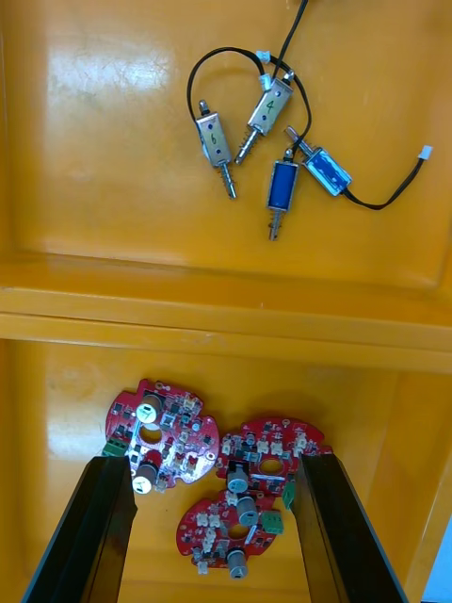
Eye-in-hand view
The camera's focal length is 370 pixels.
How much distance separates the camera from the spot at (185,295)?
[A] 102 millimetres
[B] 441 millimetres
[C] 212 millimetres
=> C
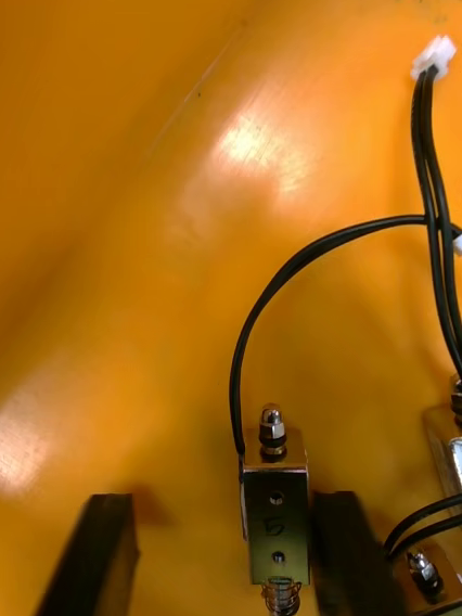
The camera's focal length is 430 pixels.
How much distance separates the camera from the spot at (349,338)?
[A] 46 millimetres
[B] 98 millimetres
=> B
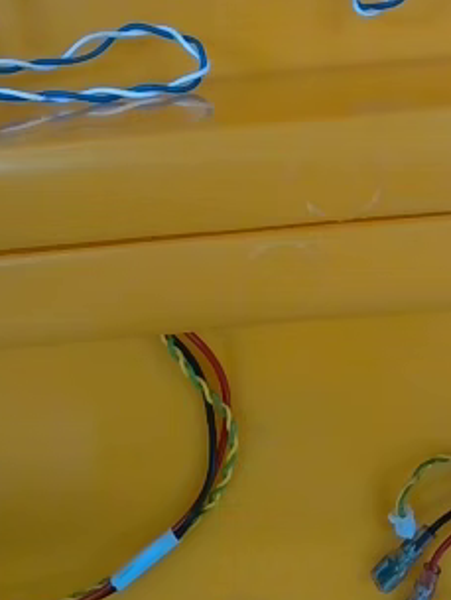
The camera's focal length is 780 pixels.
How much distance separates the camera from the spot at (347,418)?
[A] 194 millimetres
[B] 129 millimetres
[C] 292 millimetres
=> A
